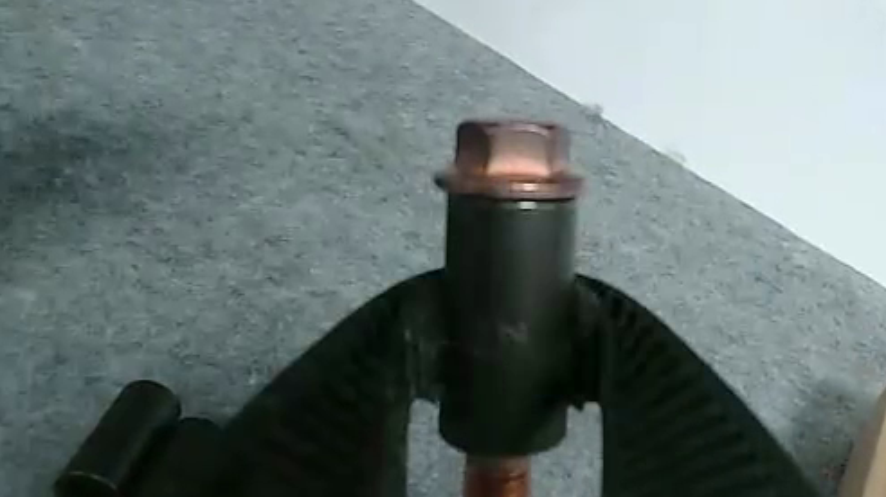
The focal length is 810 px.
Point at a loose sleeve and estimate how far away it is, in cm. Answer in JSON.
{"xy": [117, 467], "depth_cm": 21.5}
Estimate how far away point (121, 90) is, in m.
0.381
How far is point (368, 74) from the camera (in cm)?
47.7
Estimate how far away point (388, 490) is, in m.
0.084
